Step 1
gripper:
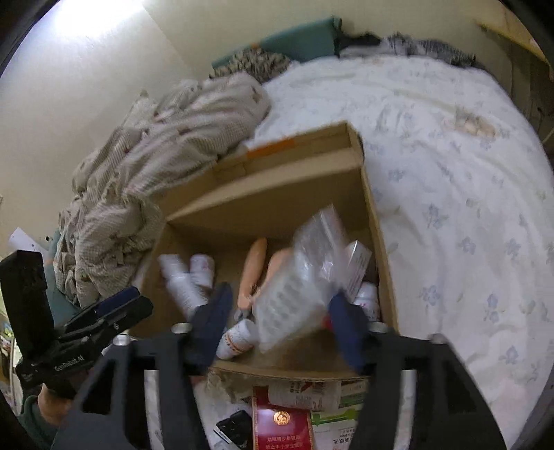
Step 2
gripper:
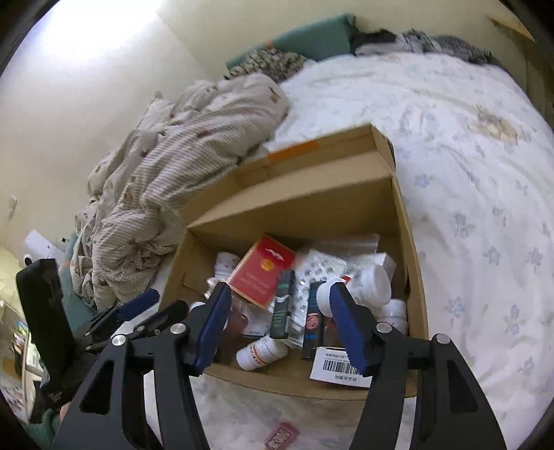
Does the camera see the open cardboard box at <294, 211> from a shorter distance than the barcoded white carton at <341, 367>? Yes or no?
No

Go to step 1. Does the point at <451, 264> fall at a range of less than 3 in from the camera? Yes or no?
No

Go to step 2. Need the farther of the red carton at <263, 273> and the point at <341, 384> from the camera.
The red carton at <263, 273>

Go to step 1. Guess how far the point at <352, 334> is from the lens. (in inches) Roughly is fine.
3 in

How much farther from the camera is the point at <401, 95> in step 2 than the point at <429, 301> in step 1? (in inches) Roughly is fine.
8 in

